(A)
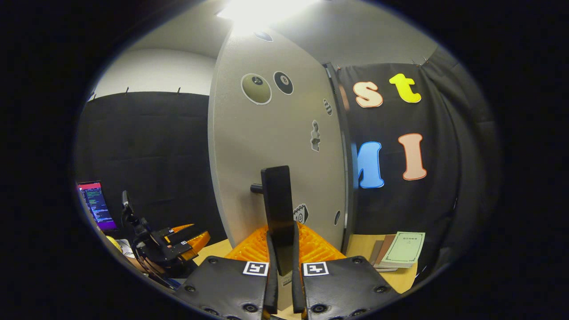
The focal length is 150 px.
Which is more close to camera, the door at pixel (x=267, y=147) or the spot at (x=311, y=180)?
The door at pixel (x=267, y=147)
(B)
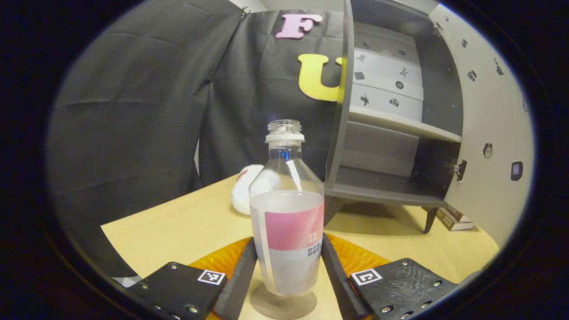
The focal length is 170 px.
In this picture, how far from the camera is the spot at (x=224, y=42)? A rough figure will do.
33 in
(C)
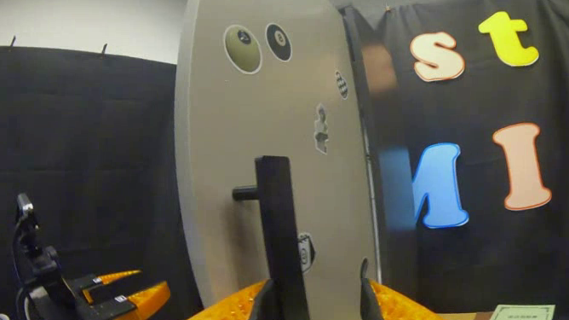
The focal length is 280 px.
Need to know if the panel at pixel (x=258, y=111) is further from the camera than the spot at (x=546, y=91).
No
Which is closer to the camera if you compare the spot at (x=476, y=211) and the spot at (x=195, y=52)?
The spot at (x=195, y=52)
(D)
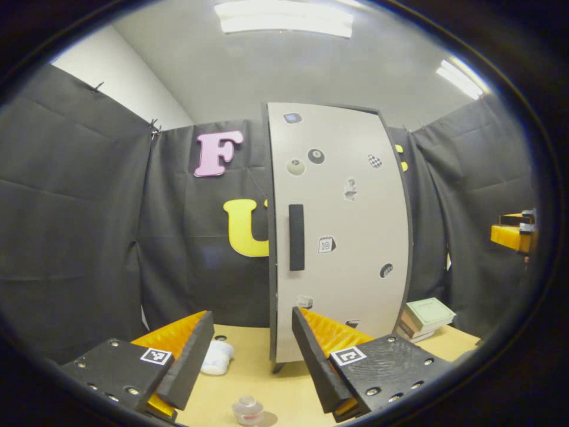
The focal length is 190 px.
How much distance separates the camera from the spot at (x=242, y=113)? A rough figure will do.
99 in
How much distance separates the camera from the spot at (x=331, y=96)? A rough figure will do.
82 in
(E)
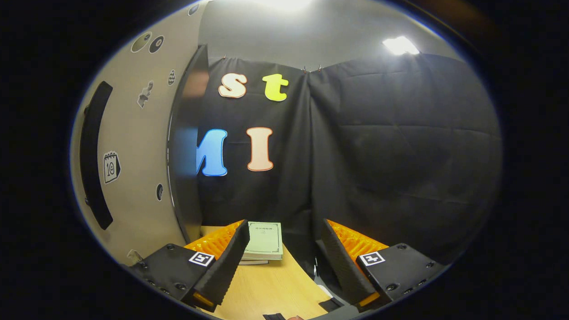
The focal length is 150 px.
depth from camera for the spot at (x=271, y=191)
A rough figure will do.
32 in
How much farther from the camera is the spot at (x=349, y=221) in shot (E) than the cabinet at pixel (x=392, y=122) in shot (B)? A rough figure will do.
14 in
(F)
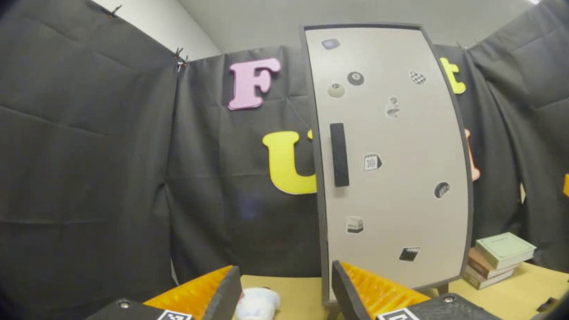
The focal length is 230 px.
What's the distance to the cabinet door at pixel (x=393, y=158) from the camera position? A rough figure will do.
18 in
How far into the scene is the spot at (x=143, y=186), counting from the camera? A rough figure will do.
37 in
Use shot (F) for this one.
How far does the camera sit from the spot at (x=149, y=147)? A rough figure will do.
40 in
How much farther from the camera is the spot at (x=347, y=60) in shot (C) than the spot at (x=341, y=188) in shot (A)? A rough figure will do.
3 in
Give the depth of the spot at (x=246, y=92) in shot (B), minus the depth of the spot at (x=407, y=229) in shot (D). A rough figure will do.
18 in
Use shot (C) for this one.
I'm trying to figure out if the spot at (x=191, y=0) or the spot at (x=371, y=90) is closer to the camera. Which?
The spot at (x=191, y=0)
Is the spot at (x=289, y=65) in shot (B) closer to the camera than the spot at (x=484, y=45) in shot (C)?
No
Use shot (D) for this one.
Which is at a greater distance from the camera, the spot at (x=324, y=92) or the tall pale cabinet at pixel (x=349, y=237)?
The spot at (x=324, y=92)
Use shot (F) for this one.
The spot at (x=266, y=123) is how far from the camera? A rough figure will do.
44 in
